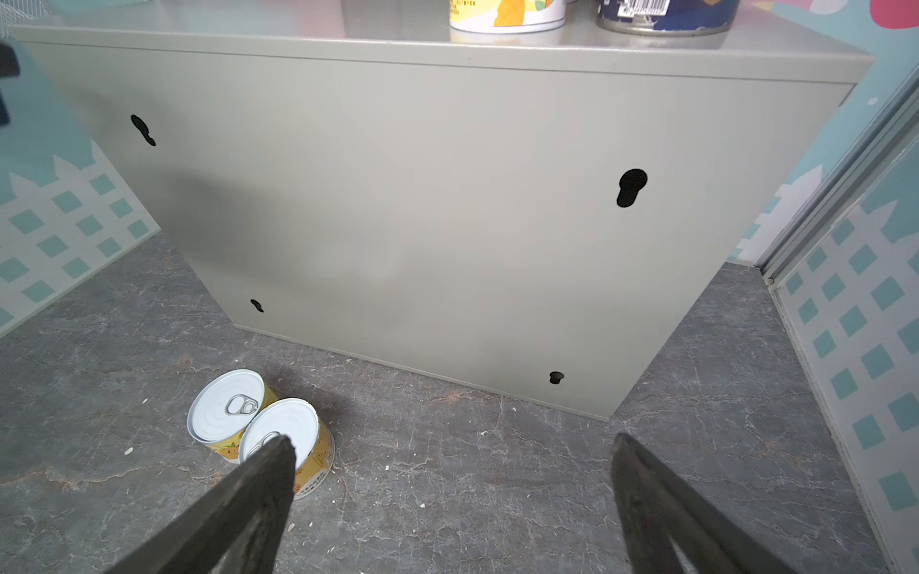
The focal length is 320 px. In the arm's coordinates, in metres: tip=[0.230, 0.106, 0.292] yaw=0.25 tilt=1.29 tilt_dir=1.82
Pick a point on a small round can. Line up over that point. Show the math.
Small round can: pixel (228, 403)
Going straight down, the gripper lands: below the picture
Error right in the picture ≈ -0.240 m
Error up in the picture ≈ 0.132 m
Picture right, in the arm's axes = (cos(yaw), sin(yaw)) = (cos(0.25), sin(0.25)) = (0.969, 0.247)
Picture up, in the arm's axes = (-sin(yaw), cos(yaw)) = (-0.247, 0.969)
Move = error right × picture right + error up × picture up = -0.240 × (0.969, 0.247) + 0.132 × (-0.247, 0.969) = (-0.265, 0.069) m
Goal = tip + move = (0.230, 0.106) + (-0.265, 0.069) = (-0.035, 0.175) m
Length of the move = √((-0.265)² + 0.069²) = 0.274 m
Already lined up (within 0.02 m)? 0.274 ≥ 0.02, so no
